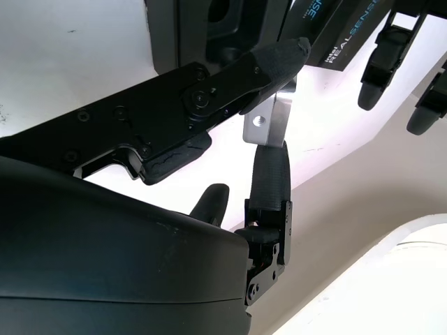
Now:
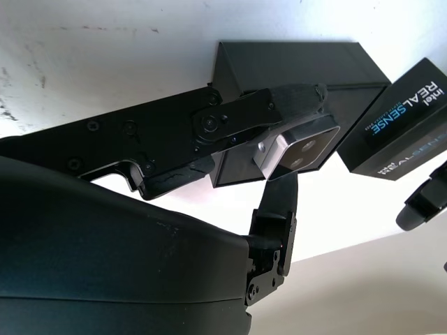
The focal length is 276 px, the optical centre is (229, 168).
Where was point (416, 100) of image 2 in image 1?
out of view
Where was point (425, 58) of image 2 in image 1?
out of view
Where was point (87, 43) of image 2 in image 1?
out of view
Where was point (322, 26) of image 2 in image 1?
out of view
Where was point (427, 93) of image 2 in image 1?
out of view
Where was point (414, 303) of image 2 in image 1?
[388, 200]
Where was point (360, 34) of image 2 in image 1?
out of view
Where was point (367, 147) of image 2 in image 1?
[309, 33]
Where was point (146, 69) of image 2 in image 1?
out of view
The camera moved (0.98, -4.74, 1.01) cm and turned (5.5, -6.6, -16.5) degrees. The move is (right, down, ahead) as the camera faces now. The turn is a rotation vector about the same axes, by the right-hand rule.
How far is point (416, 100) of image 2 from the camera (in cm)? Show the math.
Same point in image 1: out of view, so can't triangulate
Depth by eye ≈ 19.4 cm
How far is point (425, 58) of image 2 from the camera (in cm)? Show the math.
Same point in image 1: out of view, so can't triangulate
Depth by eye ≈ 19.4 cm
